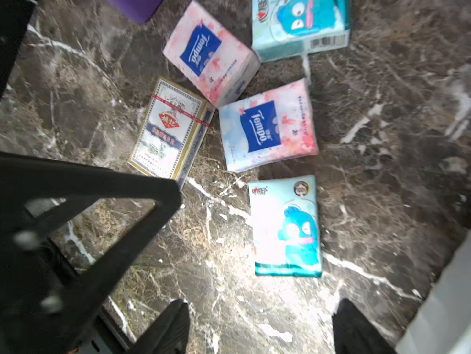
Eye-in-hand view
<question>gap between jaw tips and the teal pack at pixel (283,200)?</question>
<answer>8.3 cm</answer>
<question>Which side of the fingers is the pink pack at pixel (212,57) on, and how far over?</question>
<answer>3.9 cm left</answer>
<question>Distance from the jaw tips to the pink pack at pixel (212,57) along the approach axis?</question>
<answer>14.2 cm</answer>
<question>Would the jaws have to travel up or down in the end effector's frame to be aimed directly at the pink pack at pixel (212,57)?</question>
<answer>up</answer>
